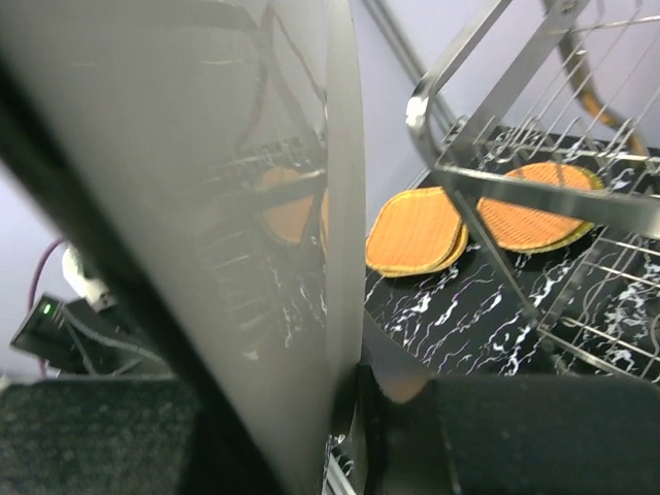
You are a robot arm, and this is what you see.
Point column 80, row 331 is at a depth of 35 centimeters.
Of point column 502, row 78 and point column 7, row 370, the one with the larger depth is point column 7, row 370.
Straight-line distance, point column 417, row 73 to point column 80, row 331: 82 centimeters.
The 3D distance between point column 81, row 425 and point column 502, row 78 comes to 39 centimeters.
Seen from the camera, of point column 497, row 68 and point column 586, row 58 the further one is point column 497, row 68.
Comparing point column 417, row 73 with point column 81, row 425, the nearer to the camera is point column 81, row 425.
